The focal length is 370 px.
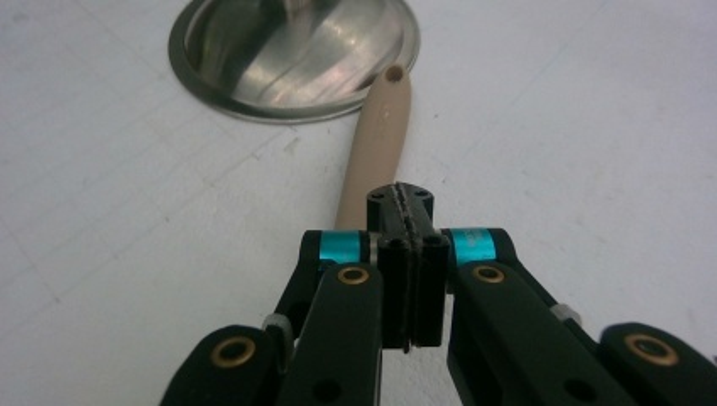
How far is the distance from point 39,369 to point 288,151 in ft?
0.408

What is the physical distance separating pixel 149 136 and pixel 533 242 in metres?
0.186

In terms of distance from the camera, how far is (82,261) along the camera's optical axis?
0.481 feet

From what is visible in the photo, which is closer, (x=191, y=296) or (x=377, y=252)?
(x=377, y=252)

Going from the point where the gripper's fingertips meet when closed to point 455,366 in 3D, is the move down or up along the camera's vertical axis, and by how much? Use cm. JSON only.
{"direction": "down", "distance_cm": 2.5}

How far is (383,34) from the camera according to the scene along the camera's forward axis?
0.218 m

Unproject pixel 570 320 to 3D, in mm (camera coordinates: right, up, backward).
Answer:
(35, -20, -61)

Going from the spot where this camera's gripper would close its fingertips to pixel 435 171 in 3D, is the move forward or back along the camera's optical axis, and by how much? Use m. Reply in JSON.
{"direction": "forward", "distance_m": 0.062}

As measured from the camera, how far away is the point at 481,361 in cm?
6.2

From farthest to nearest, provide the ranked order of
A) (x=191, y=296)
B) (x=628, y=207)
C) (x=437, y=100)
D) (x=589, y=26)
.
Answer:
(x=589, y=26) → (x=437, y=100) → (x=628, y=207) → (x=191, y=296)

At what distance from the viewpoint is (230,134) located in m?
0.182

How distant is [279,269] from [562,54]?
0.205 meters

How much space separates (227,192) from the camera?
0.166 metres

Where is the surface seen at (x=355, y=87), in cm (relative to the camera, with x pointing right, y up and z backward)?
(-0.1, 6.2, -19.8)

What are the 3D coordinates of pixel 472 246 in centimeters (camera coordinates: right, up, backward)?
(2.4, -0.9, -7.8)

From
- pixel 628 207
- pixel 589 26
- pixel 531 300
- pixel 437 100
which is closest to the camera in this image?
pixel 531 300

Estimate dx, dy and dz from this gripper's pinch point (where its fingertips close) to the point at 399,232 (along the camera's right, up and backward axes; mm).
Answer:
(0, 0, 33)

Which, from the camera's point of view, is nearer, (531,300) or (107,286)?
(531,300)

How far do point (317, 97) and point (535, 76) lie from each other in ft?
0.409

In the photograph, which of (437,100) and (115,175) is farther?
(437,100)

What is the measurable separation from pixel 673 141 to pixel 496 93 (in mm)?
91

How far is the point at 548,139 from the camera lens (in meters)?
0.185

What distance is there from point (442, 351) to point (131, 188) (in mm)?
149

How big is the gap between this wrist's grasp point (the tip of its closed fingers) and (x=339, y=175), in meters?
0.065

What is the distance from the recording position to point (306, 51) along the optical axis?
8.01 inches

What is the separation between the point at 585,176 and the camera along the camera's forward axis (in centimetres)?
17.4

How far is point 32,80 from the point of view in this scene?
0.645 feet
